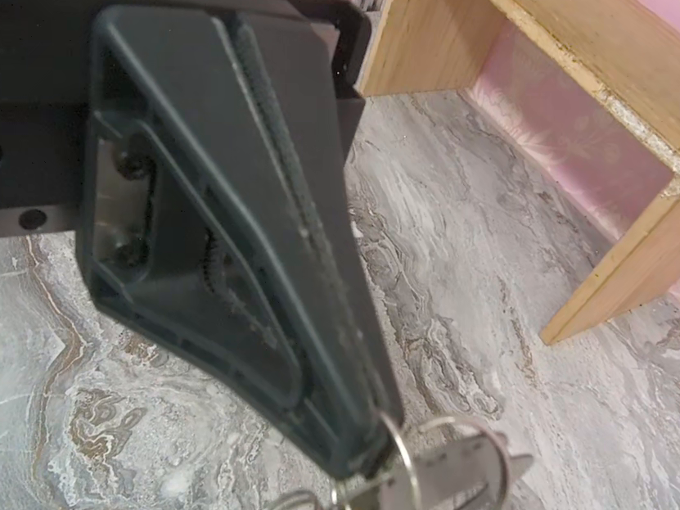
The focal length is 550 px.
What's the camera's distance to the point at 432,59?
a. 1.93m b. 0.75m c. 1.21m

b

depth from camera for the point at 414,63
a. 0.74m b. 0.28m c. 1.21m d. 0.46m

a

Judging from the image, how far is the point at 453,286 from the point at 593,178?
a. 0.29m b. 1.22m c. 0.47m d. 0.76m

a

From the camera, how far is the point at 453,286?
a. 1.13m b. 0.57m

b

